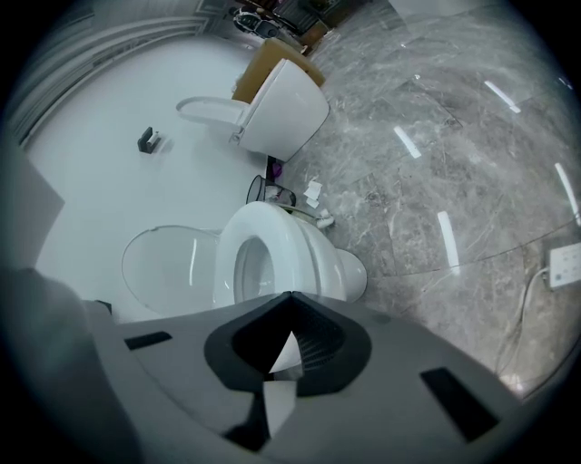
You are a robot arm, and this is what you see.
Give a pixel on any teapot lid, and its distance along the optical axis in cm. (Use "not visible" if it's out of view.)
not visible

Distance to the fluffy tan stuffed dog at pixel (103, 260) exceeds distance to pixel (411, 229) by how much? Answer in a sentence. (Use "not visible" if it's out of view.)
not visible

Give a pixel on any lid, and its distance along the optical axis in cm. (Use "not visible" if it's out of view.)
(167, 267), 41.9 cm

